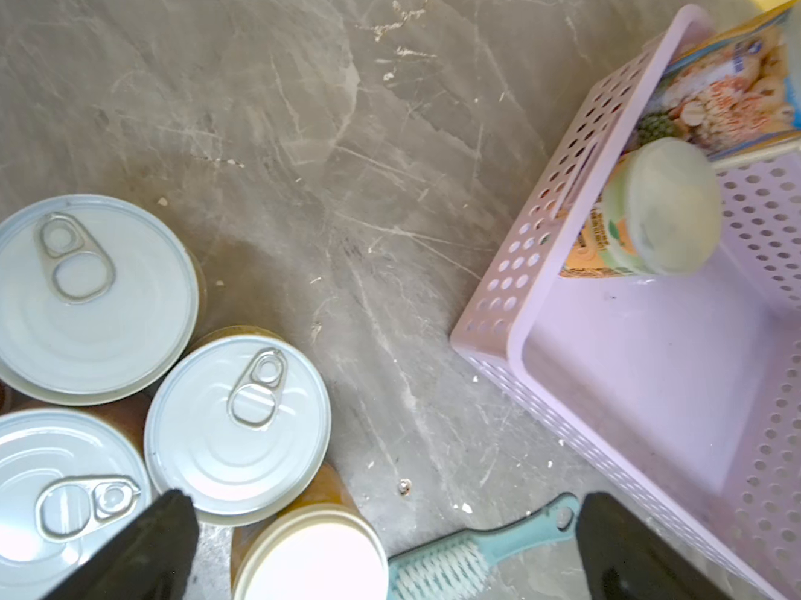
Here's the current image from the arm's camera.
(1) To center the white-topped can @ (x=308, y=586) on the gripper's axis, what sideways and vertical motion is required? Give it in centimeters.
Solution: Left: 2.9cm / down: 8.9cm
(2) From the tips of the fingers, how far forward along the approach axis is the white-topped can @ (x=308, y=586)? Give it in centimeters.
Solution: About 3.3cm
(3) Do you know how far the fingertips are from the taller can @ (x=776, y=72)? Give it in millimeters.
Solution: About 267mm
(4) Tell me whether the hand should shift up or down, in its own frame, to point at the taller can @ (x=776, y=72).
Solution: Up
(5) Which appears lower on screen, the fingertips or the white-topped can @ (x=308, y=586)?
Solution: The white-topped can @ (x=308, y=586)
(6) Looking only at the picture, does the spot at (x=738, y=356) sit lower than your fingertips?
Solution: No
